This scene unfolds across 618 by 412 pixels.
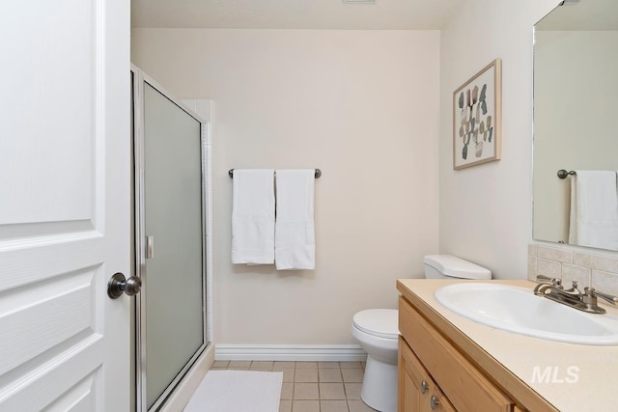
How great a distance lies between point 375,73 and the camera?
2.03 m

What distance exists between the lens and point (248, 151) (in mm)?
2045

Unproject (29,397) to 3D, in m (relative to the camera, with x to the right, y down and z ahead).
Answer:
(-0.52, 0.36, 0.55)

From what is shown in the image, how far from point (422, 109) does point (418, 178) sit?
469mm

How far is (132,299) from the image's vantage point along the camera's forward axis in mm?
1190

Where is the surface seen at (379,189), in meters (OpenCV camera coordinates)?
(0.49, -0.11, 2.04)

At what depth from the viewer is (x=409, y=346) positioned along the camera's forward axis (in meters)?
1.10

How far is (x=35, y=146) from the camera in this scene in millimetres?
579

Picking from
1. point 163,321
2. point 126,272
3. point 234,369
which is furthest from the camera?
point 234,369

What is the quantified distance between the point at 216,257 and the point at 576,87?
79.2 inches

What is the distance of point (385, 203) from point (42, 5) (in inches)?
72.3

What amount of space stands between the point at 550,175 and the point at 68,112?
1.50 m

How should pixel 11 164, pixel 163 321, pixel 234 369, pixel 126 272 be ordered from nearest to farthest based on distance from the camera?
pixel 11 164 → pixel 126 272 → pixel 163 321 → pixel 234 369

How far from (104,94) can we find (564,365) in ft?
3.84

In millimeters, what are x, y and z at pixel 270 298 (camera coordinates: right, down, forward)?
(-264, 641, 2057)

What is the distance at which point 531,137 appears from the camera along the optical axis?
3.90 feet

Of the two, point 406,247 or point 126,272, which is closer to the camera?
point 126,272

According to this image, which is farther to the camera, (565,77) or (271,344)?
(271,344)

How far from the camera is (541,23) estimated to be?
1.13 m

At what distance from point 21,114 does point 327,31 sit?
1.90 metres

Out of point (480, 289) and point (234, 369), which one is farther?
point (234, 369)

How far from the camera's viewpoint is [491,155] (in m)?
1.41

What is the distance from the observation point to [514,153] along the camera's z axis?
1.29 meters
